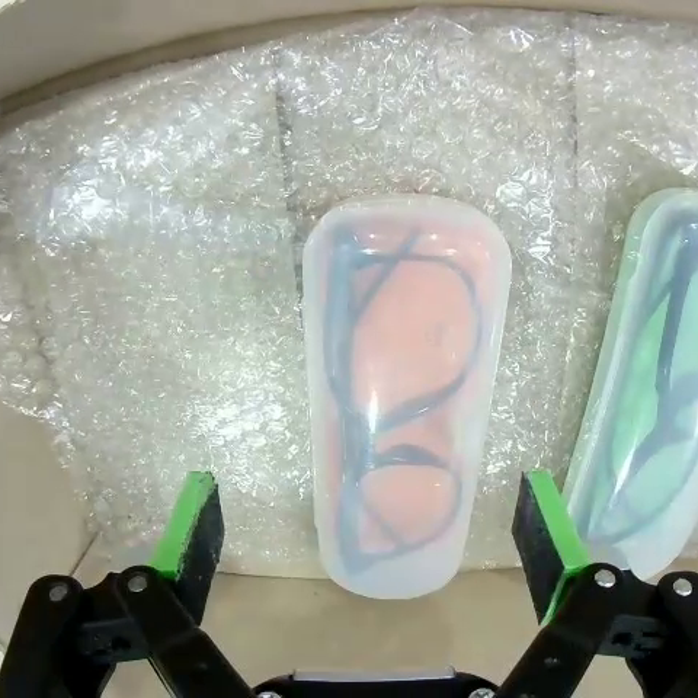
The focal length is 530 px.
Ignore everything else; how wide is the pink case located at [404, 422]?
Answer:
Looks like 0.067 m.
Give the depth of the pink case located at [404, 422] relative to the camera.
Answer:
0.184 m, roughly.
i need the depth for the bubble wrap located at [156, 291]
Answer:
Somewhere near 0.182 m.
